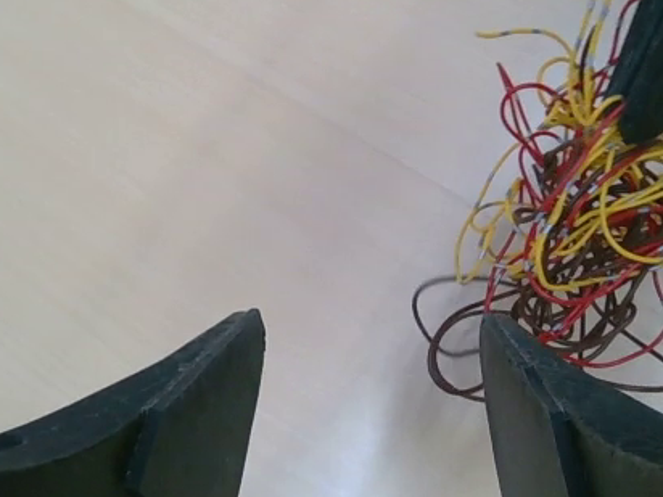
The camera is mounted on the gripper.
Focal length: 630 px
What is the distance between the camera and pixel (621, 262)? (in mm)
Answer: 185
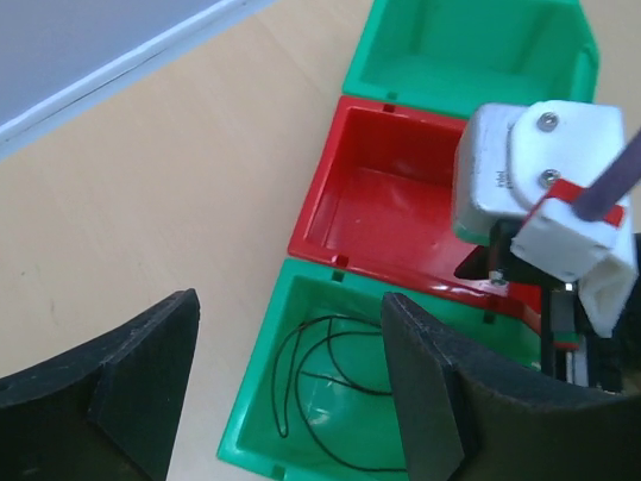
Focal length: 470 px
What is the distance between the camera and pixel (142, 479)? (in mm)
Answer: 100
